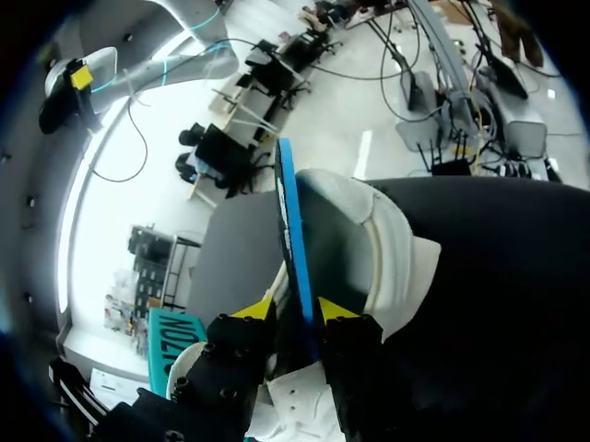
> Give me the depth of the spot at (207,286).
0.501 meters
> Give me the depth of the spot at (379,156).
1.124 meters
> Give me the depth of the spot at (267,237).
0.335 meters
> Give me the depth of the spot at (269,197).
0.384 meters
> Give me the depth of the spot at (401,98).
0.692 meters
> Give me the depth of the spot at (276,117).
2.887 meters
